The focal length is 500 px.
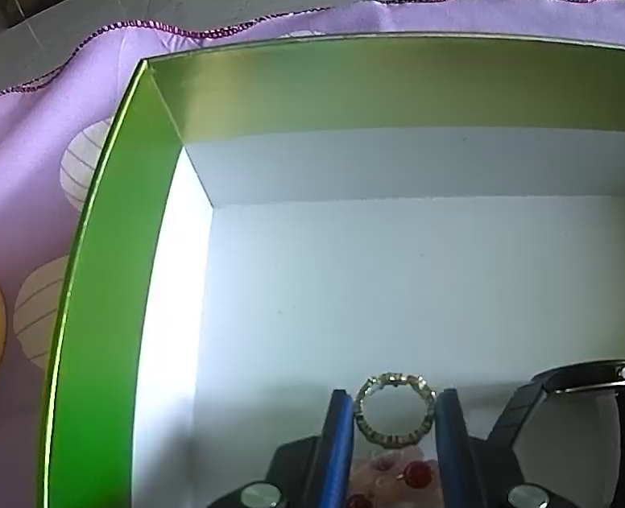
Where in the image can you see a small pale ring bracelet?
(393,412)

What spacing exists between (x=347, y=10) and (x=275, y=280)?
154mm

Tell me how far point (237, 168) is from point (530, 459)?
0.130 metres

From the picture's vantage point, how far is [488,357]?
144 millimetres

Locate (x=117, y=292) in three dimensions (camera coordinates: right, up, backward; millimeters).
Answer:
(-46, -8, -109)

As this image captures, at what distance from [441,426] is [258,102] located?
3.86 inches

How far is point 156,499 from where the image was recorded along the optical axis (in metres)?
0.113

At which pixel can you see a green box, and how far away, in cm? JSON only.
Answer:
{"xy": [102, 282], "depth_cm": 10.2}

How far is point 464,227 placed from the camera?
0.166 metres

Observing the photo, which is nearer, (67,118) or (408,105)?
(408,105)

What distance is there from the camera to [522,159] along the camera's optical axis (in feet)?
0.496

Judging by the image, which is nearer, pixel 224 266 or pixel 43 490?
pixel 43 490

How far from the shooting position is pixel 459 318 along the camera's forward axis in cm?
15.1

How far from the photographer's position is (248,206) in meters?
0.180

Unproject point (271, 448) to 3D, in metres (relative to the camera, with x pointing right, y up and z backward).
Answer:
(-0.014, -0.057, -0.139)

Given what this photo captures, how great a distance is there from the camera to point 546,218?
163 millimetres

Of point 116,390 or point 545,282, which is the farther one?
point 545,282

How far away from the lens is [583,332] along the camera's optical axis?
0.142 m

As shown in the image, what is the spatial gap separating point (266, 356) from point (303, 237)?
4.3cm
